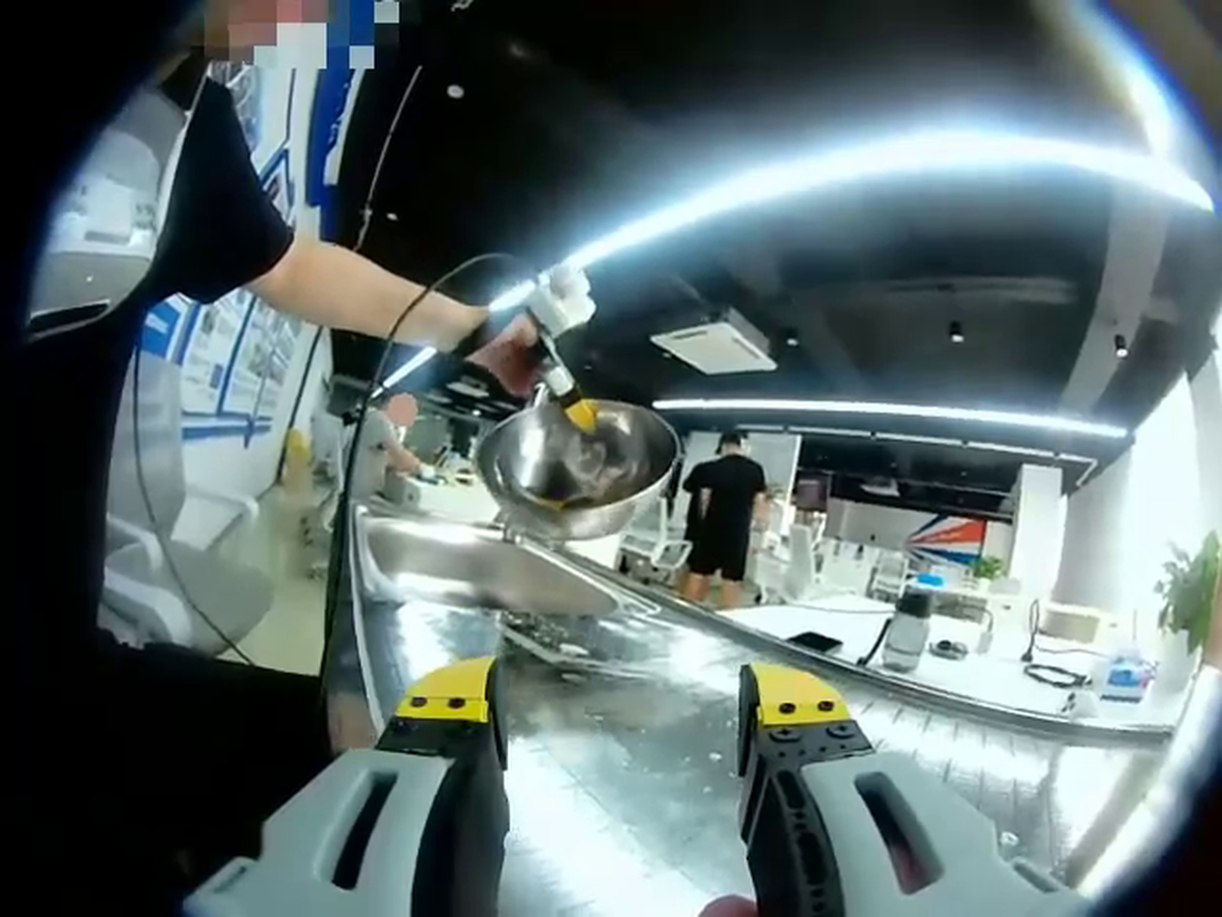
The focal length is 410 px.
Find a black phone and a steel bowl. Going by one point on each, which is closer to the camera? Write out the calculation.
Black phone: pixel (829, 640), depth ≈ 58.8 cm
Steel bowl: pixel (562, 482), depth ≈ 43.4 cm
Comparison: 43.4 < 58.8
Closer to the camera: steel bowl
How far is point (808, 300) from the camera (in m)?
2.709
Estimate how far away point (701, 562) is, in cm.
317.4
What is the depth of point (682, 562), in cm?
332.1
